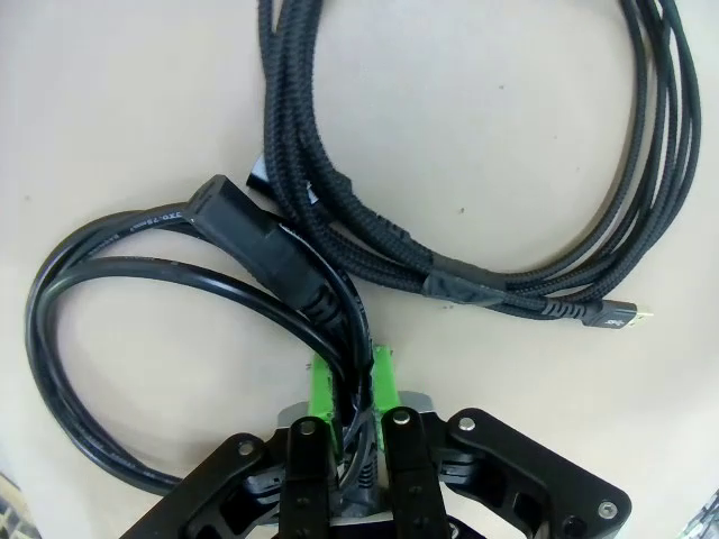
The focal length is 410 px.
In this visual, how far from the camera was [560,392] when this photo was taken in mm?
170

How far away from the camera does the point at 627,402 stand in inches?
7.00

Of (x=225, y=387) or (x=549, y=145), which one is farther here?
(x=225, y=387)

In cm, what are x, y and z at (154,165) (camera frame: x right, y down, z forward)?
(-7.1, -3.8, 12.4)

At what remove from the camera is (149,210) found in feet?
0.413

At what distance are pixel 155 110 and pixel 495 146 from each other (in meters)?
0.116

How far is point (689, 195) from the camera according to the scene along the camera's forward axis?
0.458 ft

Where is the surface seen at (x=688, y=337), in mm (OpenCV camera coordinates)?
(175, 33, 167)

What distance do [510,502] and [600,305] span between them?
0.083 m

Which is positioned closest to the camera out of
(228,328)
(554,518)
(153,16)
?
(554,518)

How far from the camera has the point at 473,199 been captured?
0.136 m

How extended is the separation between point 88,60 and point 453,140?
0.438 ft

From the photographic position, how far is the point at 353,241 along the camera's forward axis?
13.1cm

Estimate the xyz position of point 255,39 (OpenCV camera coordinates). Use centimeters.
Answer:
(-3.4, -7.5, 11.2)

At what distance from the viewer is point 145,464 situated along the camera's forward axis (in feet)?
0.564

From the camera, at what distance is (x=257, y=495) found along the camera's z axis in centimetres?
9.4

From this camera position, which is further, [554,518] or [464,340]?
[464,340]

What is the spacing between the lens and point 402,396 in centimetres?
12.6

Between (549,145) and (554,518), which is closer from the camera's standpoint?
(554,518)

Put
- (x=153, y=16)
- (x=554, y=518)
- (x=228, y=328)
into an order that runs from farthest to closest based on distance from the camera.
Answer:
(x=228, y=328) → (x=153, y=16) → (x=554, y=518)

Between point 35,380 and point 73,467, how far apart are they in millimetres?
68

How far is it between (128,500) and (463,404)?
7.63 inches

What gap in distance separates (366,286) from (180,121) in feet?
0.283
